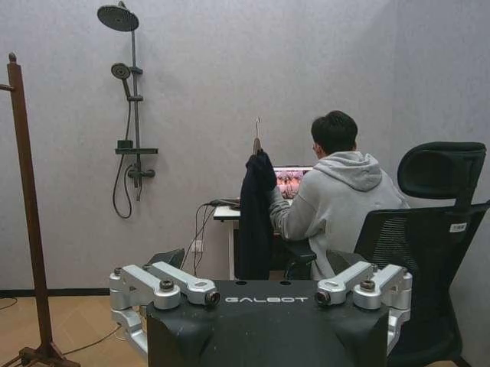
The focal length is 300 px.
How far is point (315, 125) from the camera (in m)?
1.300
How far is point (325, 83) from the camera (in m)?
2.126
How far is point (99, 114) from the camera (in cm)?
214.6
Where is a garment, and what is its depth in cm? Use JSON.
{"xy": [346, 186], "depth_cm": 114.0}
